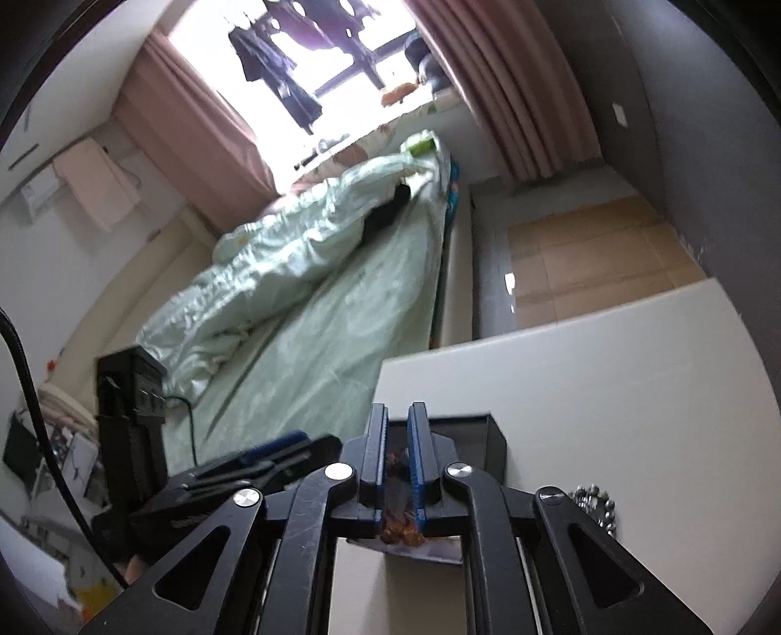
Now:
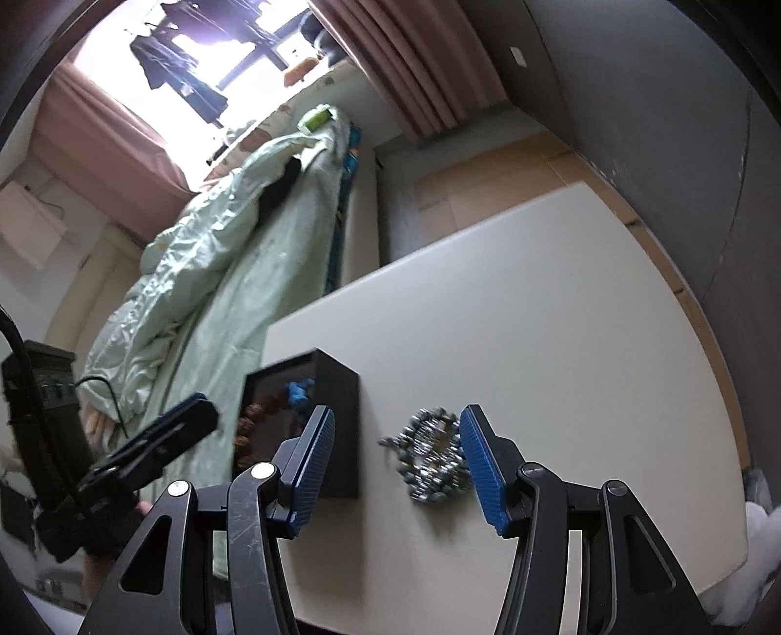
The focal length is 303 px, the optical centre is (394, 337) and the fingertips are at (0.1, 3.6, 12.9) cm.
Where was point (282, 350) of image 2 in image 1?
[401, 393]
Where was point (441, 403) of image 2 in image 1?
[590, 481]
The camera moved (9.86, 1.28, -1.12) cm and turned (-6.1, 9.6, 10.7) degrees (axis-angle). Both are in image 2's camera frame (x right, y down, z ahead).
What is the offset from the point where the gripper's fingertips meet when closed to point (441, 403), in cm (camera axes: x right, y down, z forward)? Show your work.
Same point in image 1: (590, 481)
Lens distortion: too large to triangulate
Depth by eye ≈ 21.6 cm
Right of the camera = (x - centre x) · depth / focal length = (441 - 394) · 21.6 / 303 = 3.4 cm
Down from the camera = (y - centre y) · depth / focal length = (403 - 337) · 21.6 / 303 = 4.7 cm
From the fingertips = (right, down, depth) - fingertips = (3.4, 4.7, 21.6) - (0.1, 3.6, 12.9) = (3.3, 1.1, 8.7) cm
If I closed now, would that point be between the fingertips? no
